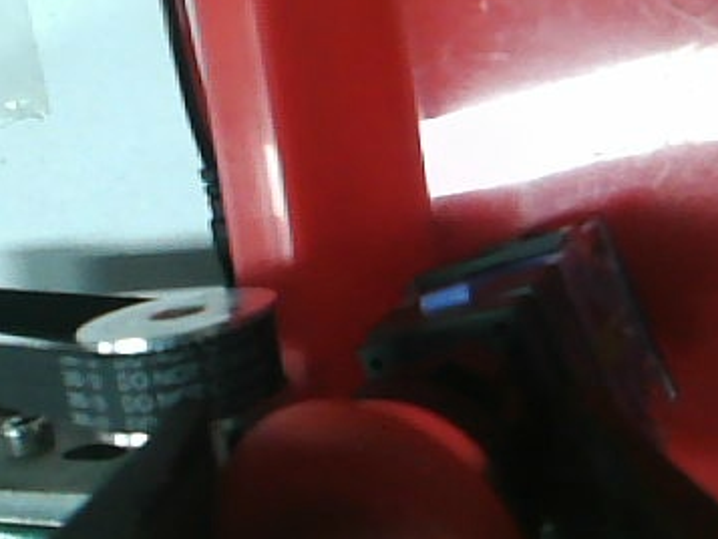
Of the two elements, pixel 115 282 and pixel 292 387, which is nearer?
pixel 292 387

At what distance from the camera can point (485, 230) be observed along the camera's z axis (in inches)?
6.99

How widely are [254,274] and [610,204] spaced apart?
0.061 metres

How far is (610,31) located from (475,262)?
0.151 ft

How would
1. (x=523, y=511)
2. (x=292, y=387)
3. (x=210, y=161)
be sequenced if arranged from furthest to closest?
(x=210, y=161) > (x=292, y=387) > (x=523, y=511)

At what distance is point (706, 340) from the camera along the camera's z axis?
16.3cm

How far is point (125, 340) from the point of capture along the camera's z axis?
0.130 m

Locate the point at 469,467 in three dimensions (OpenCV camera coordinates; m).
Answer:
(0.010, 0.018, 0.091)

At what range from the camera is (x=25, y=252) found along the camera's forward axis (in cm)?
23.6

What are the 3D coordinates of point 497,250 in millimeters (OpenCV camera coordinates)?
(21, -3, 152)

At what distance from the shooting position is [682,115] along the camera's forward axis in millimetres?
158

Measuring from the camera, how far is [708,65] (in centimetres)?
15.5

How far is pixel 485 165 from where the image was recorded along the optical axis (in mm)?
175

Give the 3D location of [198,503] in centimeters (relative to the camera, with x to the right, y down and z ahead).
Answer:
(-1.6, 2.3, 10.2)

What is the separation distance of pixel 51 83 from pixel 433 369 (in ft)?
0.475

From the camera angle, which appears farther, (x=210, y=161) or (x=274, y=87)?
(x=210, y=161)

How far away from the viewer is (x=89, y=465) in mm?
146

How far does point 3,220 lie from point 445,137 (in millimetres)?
117

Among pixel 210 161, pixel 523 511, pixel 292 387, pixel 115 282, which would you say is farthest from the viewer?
pixel 115 282

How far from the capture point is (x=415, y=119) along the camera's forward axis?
179mm

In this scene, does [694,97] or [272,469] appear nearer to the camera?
[272,469]

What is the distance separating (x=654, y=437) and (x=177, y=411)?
0.071 meters

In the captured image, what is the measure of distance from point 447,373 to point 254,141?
0.218ft
